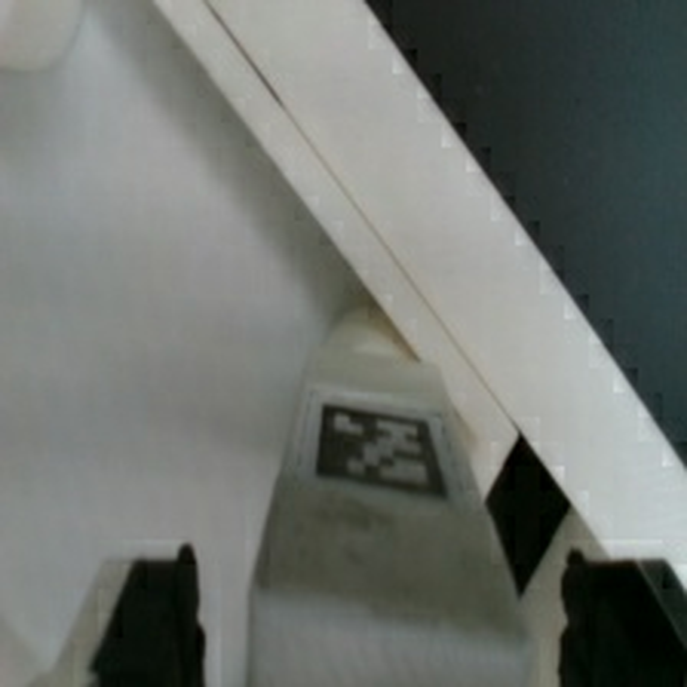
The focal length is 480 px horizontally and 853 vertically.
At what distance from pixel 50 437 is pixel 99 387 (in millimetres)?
18

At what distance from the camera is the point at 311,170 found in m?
0.109

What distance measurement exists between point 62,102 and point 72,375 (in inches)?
1.71

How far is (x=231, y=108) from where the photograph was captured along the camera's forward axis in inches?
5.15

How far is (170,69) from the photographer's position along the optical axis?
13.1cm

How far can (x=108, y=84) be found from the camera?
13.2 cm

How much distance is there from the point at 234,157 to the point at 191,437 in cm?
4.8

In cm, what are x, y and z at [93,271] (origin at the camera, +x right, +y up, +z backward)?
(-7.2, 1.1, -13.8)

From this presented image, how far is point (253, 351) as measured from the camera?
13.8 centimetres

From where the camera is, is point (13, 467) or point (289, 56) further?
point (13, 467)

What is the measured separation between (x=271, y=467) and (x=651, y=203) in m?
0.114

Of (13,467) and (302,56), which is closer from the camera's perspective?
(302,56)

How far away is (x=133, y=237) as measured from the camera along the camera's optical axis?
0.136 meters

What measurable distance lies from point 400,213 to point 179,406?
7.4 centimetres

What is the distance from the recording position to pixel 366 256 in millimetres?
111

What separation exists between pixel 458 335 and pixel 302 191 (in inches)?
1.60

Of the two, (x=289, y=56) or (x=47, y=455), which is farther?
(x=47, y=455)

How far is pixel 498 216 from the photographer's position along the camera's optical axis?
10.8cm

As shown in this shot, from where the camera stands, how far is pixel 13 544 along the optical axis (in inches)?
5.88

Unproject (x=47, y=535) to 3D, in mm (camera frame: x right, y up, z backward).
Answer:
(-92, -34, -149)

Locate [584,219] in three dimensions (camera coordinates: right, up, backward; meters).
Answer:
(0.065, 0.018, -0.134)
